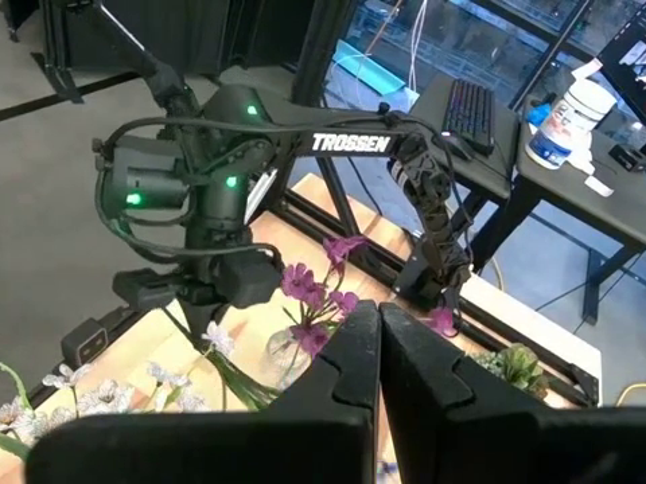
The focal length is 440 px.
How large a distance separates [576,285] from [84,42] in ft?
9.93

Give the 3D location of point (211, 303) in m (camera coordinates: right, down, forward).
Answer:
(-0.111, 0.062, 0.444)

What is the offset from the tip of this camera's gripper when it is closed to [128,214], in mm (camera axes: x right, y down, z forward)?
(-185, -43, 280)

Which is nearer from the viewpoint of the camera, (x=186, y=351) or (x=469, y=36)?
(x=186, y=351)

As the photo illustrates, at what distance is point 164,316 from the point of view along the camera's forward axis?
26.23 inches

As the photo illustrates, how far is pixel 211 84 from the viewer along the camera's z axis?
9.153ft

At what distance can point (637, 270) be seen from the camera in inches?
109.01

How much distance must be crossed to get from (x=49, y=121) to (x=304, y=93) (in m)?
1.89

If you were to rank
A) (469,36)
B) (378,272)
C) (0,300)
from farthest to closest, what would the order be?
(469,36)
(0,300)
(378,272)

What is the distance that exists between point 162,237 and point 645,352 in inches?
98.97

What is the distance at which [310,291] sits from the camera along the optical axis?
0.43 meters

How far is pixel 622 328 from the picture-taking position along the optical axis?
2342 mm

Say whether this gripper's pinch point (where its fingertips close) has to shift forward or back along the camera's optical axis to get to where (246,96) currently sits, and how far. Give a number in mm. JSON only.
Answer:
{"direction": "forward", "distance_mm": 283}

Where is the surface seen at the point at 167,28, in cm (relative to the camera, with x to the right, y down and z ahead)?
(-85.2, -117.2, 242.3)

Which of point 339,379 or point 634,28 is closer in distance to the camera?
point 339,379

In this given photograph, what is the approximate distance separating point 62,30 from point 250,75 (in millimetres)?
1123

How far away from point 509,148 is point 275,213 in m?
0.79

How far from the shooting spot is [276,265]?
443 mm

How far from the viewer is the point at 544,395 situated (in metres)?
0.67

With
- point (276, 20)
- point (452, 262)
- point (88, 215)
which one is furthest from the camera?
point (276, 20)

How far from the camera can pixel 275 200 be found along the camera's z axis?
0.88 meters

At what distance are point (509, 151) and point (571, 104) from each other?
25.9 cm

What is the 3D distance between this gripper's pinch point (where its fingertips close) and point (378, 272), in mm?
754

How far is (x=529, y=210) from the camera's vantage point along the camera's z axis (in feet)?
3.70

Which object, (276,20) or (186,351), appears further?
(276,20)

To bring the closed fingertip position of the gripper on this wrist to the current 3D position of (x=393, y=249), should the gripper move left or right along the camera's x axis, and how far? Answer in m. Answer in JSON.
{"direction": "right", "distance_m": 0.137}

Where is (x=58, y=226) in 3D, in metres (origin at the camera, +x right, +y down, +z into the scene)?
(-1.019, -0.060, 1.719)
